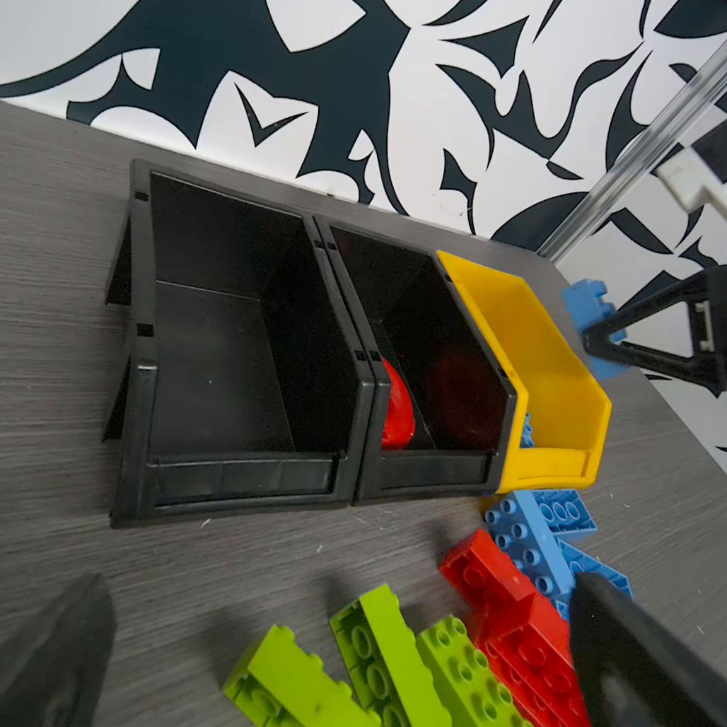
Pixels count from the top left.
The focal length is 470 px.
Q1. How much length does the black bin @ [240, 414] have (millimeters)?
A1. 189 millimeters

Q2. If you stretched a string from the bright yellow plastic bin @ [560, 394] straight to the blue studded rectangular plastic brick @ [518, 526], how long would it be (millimeters)?
A2. 140 millimeters

Q3. What's the range from the camera to the bright yellow plastic bin @ [560, 394] (millimeters)?
A3. 412 millimeters

